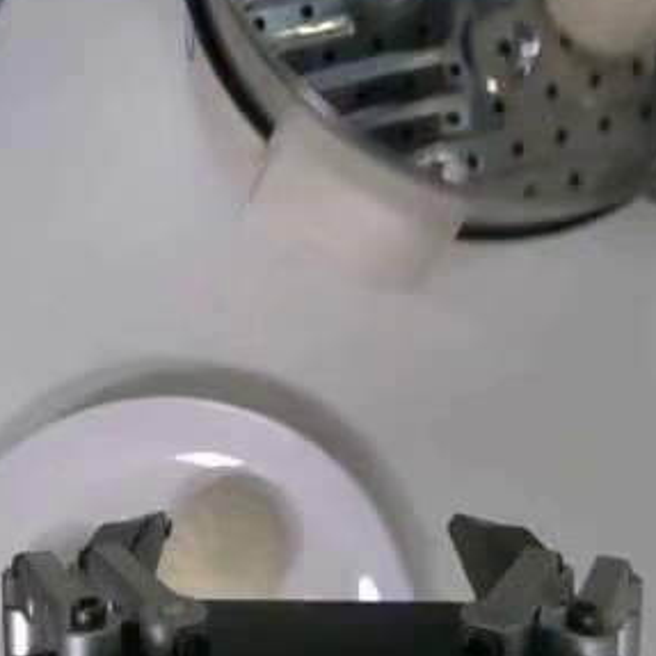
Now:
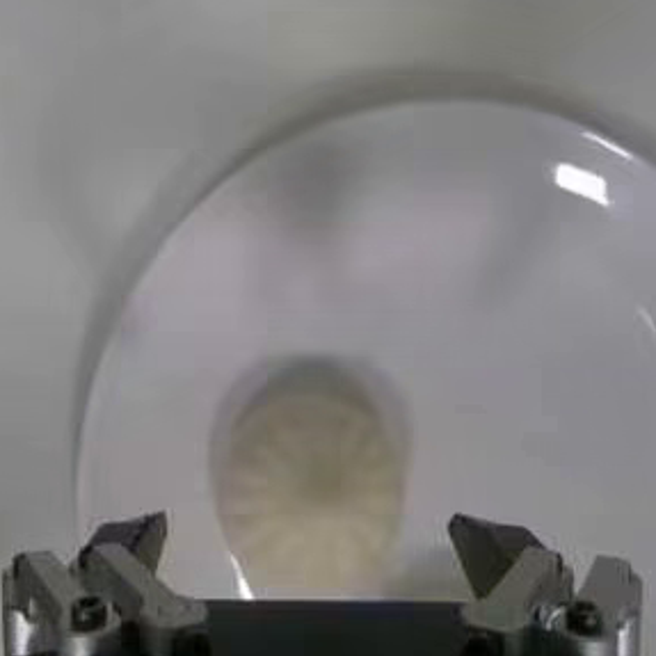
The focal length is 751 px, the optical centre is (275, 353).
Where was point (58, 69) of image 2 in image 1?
[34, 272]
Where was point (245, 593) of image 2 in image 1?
out of view
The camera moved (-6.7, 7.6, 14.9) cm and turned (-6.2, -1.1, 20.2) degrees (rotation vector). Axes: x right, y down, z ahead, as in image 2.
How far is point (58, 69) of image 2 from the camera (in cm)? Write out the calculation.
Match in image 1: (34, 272)
Lens distortion: small
With the camera's turn undone = (34, 272) rotated by (6.2, 1.1, -20.2) degrees = (20, 278)
Disparity in y = 278 - 69 = 209 px
Pixels from centre = 278 - 353 = -75 px
Depth = (focal length * move down - pixels from centre * move ahead) / disparity = (751 * 7.6 - (-75) * 14.9) / 209 = (5707.6 - (-1117.5)) / 209 = 6825.1 / 209 = 32.7 cm
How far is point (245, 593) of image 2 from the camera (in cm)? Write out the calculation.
Match in image 1: out of view, so can't triangulate
Depth ~ 32.5 cm
